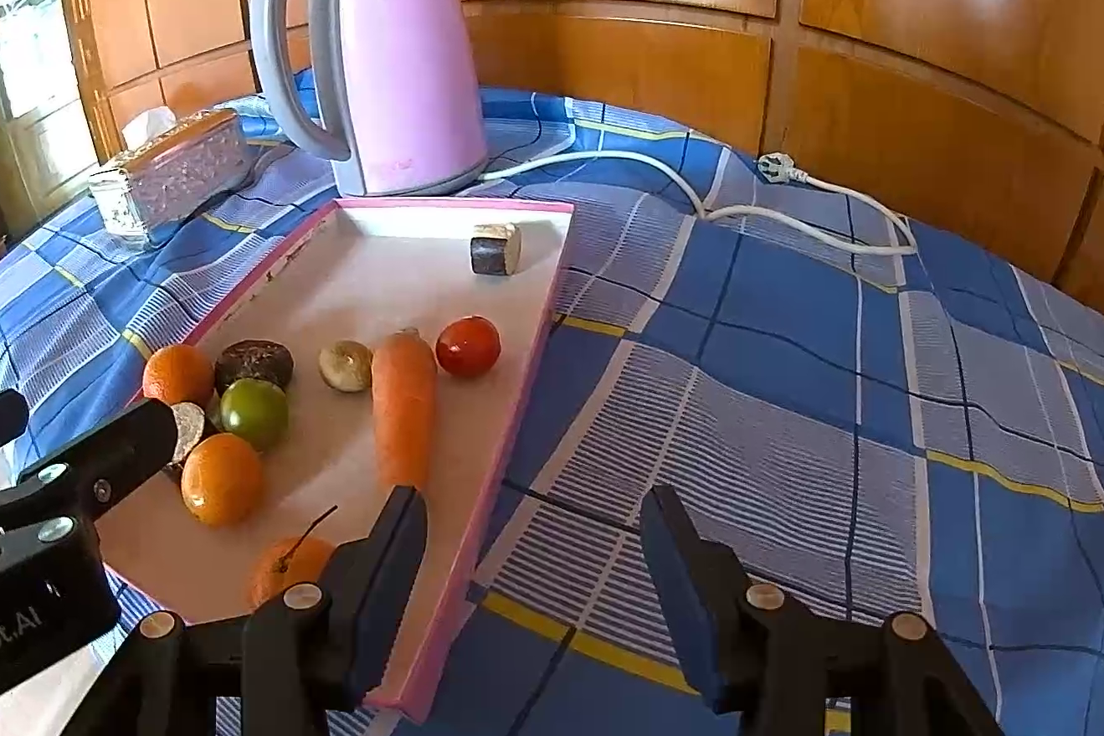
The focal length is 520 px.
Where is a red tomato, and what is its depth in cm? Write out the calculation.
Position in the image: (470, 342)
Edges: (436, 353), (500, 342)
Size in pixels = √((500 − 436)² + (353 − 342)²) = 65 px
Physical size ≈ 3.0 cm
Distance = focal length × physical size ÷ size in pixels = 520 × 3.0 ÷ 65 = 24.0 cm
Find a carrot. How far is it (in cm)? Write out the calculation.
Position in the image: (406, 361)
Edges: (372, 412), (434, 412)
Size in pixels = 434 − 372 = 62 px
Physical size ≈ 2.6 cm
Distance = focal length × physical size ÷ size in pixels = 520 × 2.6 ÷ 62 = 21.8 cm
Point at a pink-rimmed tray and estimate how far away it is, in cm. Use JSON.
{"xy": [373, 267], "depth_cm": 33.3}
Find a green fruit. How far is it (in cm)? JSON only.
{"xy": [252, 410], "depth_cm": 20.1}
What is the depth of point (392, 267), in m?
0.332
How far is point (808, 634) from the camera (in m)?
0.063
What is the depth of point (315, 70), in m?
0.332
